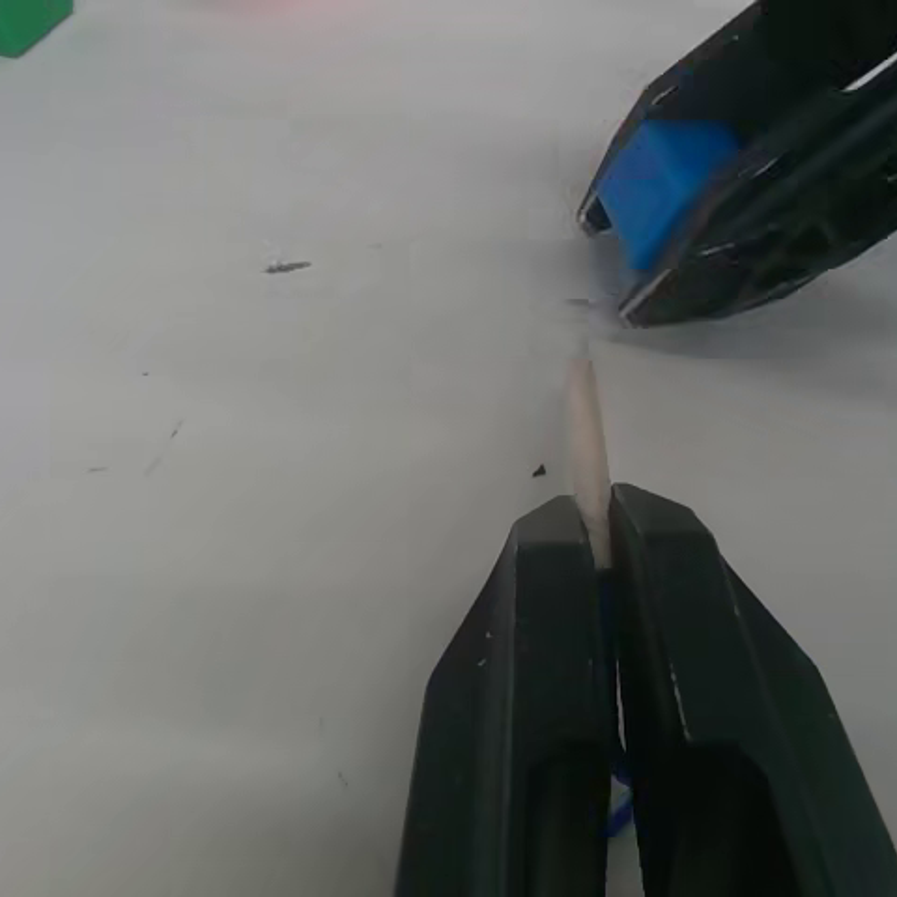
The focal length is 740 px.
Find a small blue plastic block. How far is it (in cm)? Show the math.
Position in the image: (668, 159)
Edges: (616, 232), (700, 122)
Size in the image = √((700 − 616)² + (232 − 122)²) = 138 px
Actual size ≈ 2.7 cm
Depth = focal length × actual size / size in the image = 740 × 2.7 / 138 = 14.5 cm
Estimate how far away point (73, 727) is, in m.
0.093
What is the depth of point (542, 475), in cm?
12.1
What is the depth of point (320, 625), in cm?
10.4
